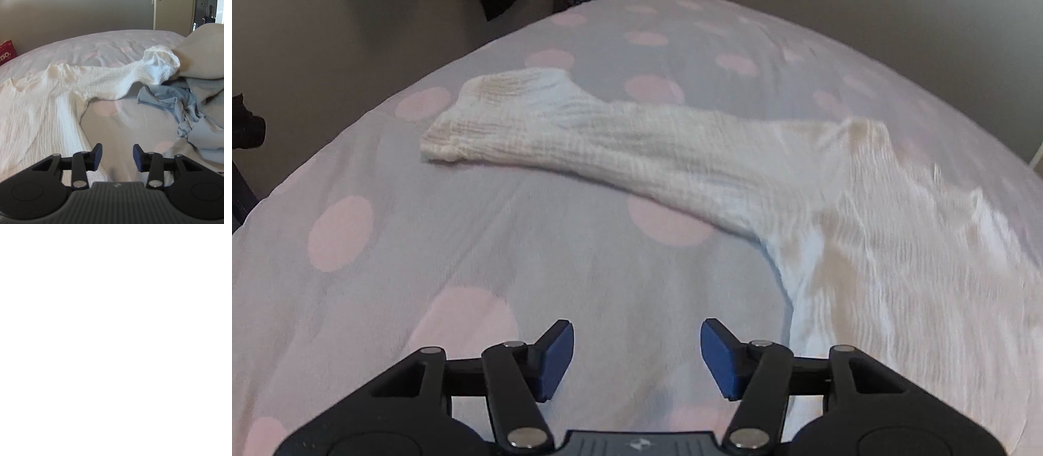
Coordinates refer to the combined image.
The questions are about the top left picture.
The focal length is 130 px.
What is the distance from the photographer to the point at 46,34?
1349 millimetres

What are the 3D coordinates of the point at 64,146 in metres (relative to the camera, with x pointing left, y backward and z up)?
(0.097, -0.239, -0.068)

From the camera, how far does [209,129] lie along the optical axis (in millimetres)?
181

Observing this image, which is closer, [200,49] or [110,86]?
[200,49]

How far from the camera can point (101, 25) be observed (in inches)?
56.64

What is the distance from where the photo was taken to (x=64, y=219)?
32 millimetres

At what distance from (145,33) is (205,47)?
2.523 ft

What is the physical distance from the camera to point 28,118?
29.6 centimetres

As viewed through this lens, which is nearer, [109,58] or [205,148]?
[205,148]

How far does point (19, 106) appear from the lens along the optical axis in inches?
12.82

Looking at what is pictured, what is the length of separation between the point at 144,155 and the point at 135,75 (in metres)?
0.242

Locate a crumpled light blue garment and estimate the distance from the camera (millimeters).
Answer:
[180, 101], 262 millimeters

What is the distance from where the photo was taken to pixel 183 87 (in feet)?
0.894

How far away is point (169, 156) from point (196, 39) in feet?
0.909

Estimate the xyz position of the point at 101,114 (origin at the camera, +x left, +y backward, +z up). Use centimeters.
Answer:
(2.4, -29.5, -0.6)

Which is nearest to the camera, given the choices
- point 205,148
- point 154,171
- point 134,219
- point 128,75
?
point 134,219

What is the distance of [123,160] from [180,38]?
39.48 inches

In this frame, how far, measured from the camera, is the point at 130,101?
1.041 feet

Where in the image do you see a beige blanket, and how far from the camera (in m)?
(223,68), 0.167 m
